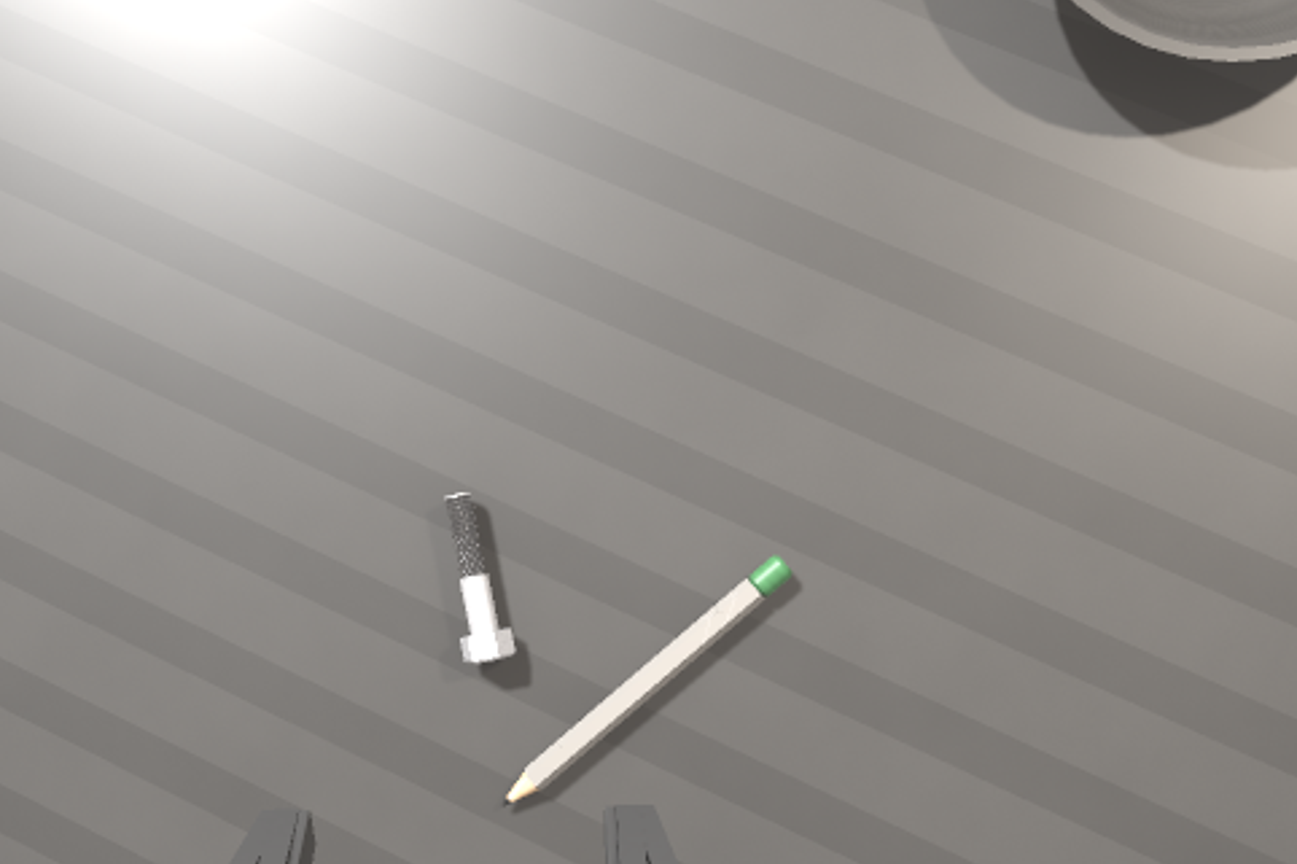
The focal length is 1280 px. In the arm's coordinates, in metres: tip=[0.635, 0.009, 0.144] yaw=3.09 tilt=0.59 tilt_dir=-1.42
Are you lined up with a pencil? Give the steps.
Pencil: pixel (652, 676)
Going straight down, the gripper lands at: (638, 633)
Offset right in the image ≈ 0.004 m
Offset up in the image ≈ -0.012 m
Image right, in the arm's axes = (cos(yaw), sin(yaw)) = (cos(3.09), sin(3.09)) = (-0.999, 0.052)
Image up, in the arm's axes = (-sin(yaw), cos(yaw)) = (-0.052, -0.999)
Move = offset right × image right + offset up × image up = 0.004 × (-0.999, 0.052) + (-0.012) × (-0.052, -0.999) = (-0.003, 0.012) m
Goal = tip + move = (0.635, 0.009) + (-0.003, 0.012) = (0.632, 0.021) m
Distance to move = √((-0.003)² + 0.012²) = 0.012 m
Lined up (within 0.02 m)? 0.012 < 0.02, so yes
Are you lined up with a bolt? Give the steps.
Bolt: pixel (477, 590)
Going straight down, the gripper lands at: (638, 633)
Offset right in the image ≈ -0.043 m
Offset up in the image ≈ 0.012 m
Image right, in the arm's axes = (cos(yaw), sin(yaw)) = (cos(3.09), sin(3.09)) = (-0.999, 0.052)
Image up, in the arm's axes = (-sin(yaw), cos(yaw)) = (-0.052, -0.999)
Move = offset right × image right + offset up × image up = -0.043 × (-0.999, 0.052) + 0.012 × (-0.052, -0.999) = (0.042, -0.014) m
Goal = tip + move = (0.635, 0.009) + (0.042, -0.014) = (0.677, -0.005) m
Distance to move = √(0.042² + (-0.014)²) = 0.044 m
Lined up (within 0.02 m)? 0.044 ≥ 0.02, so no
